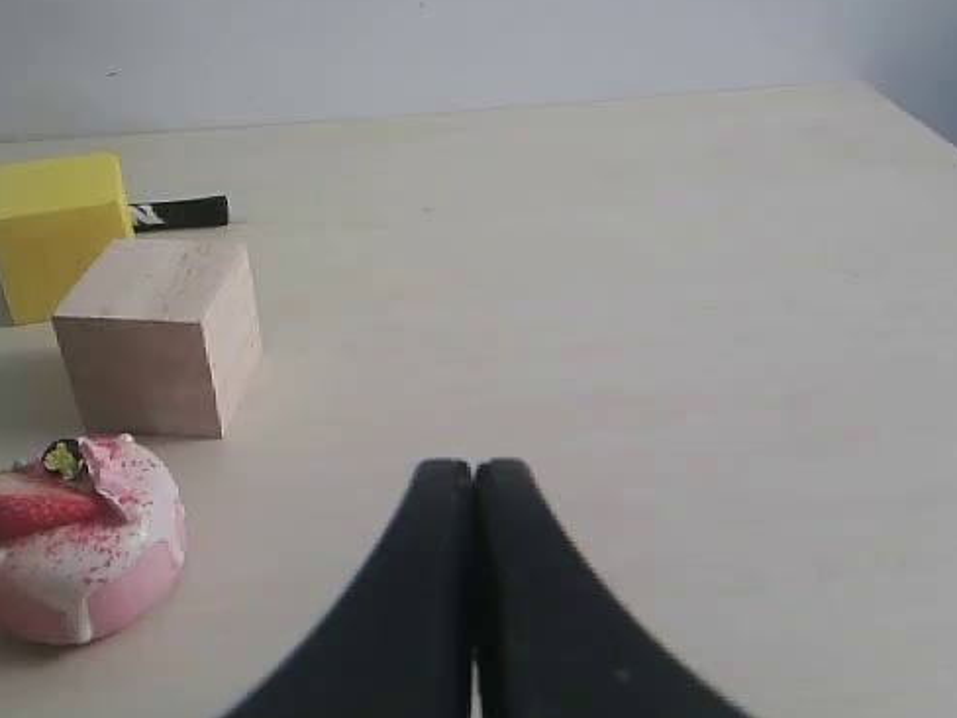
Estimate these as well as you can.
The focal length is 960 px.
Ignoring sideways offset, the pink cake toy at (73,536) is ahead of the fingertips along the approach axis by 153 millimeters.
The side offset from the fingertips to the pink cake toy at (73,536) works out to 121 millimeters to the left.
